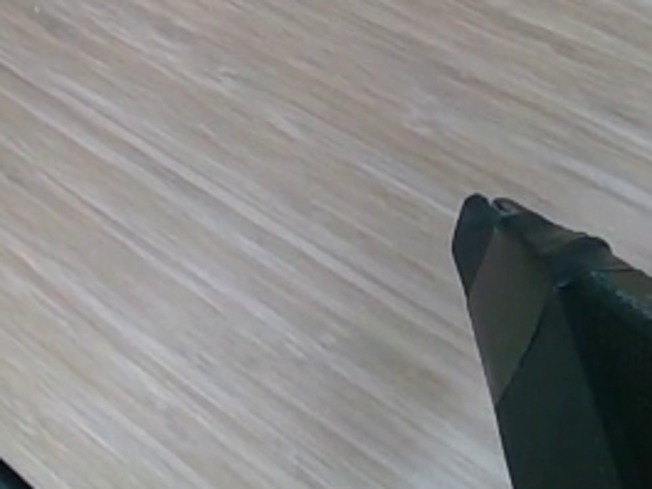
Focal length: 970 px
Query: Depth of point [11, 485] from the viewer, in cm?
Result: 36.6 centimeters
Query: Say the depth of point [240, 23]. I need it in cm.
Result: 36.4 centimeters
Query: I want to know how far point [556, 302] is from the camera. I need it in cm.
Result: 12.1 centimeters
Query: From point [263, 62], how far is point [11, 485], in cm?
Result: 18.5 centimeters
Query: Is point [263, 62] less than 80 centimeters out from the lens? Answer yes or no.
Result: yes
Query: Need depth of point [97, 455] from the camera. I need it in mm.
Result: 359 millimeters
